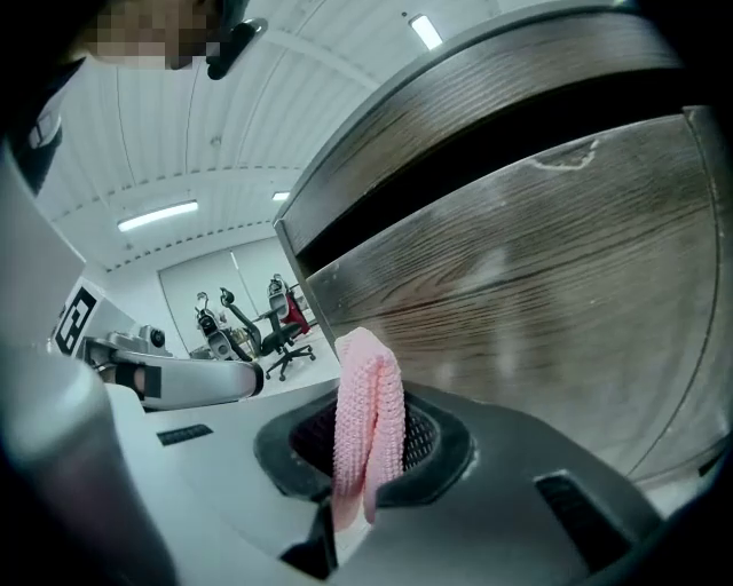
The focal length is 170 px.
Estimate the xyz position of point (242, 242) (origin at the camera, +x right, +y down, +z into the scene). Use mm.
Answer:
(-2967, -1181, 3498)

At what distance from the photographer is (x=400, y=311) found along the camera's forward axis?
0.136 meters

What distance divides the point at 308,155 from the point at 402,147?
340.1 cm

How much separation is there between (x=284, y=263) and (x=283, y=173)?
2.293m

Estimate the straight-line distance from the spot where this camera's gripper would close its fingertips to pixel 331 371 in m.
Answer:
1.583

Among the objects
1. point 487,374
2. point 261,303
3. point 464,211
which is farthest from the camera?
point 261,303

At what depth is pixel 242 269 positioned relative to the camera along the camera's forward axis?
3530 mm

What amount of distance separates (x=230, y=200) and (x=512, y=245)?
387.8 cm

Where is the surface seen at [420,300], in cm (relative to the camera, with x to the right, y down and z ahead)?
(3.9, 0.6, 12.3)

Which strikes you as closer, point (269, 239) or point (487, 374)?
point (487, 374)

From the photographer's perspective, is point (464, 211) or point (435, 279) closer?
point (464, 211)

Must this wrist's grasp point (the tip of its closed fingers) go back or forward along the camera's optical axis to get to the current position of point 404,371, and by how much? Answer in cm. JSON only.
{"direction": "forward", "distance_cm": 5.0}

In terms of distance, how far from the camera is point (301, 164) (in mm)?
2573

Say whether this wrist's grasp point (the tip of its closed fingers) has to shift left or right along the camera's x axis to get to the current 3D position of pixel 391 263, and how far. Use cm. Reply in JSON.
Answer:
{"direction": "right", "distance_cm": 2.5}

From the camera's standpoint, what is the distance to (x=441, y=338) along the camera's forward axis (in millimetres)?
123

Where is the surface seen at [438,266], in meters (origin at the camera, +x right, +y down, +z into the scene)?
(0.046, -0.017, 0.107)

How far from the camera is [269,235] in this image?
398.4 centimetres

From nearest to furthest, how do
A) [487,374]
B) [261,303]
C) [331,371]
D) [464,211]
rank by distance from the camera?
[464,211] → [487,374] → [331,371] → [261,303]

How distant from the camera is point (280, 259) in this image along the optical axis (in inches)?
164.08

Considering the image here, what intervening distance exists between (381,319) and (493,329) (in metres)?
0.087

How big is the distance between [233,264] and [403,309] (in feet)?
15.015

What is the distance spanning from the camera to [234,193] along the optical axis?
2.366 metres

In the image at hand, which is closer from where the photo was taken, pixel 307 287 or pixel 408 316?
pixel 408 316

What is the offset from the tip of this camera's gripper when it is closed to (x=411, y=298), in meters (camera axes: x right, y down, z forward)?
(0.040, -0.048, 0.020)

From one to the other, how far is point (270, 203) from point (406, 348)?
4250 millimetres

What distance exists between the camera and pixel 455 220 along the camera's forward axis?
0.092 m

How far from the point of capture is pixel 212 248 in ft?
9.933
